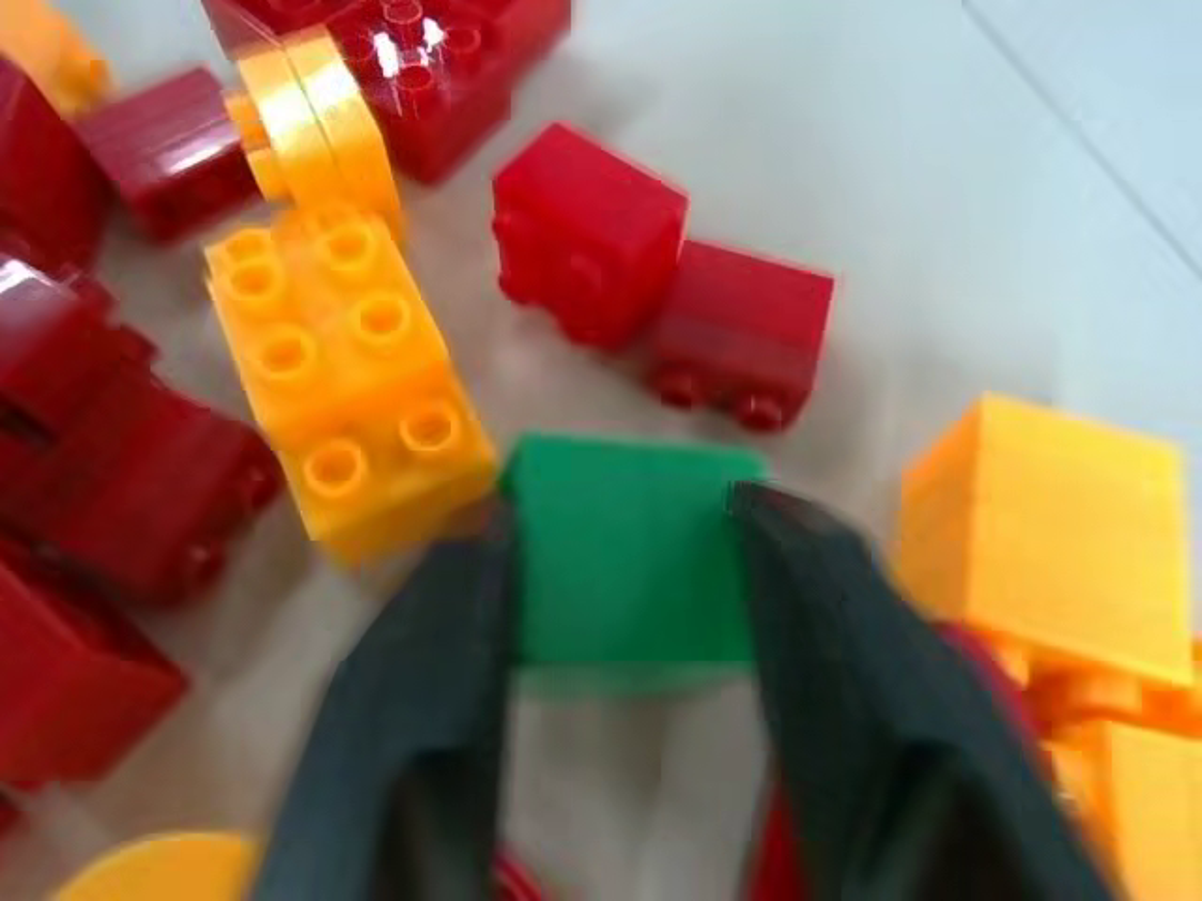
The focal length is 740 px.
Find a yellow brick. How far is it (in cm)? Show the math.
Pixel: (331, 333)
Endpoints: (232, 351), (411, 283)
Size in pixels = sqrt((411 - 232)**2 + (351 - 283)**2) = 191 px
Physical size ~ 2.8 cm
Distance = focal length * physical size / size in pixels = 740 * 2.8 / 191 = 10.8 cm
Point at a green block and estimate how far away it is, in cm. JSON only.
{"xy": [631, 582], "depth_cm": 9.7}
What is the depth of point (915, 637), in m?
0.065
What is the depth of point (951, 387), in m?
0.147
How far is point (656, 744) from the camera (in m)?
0.113
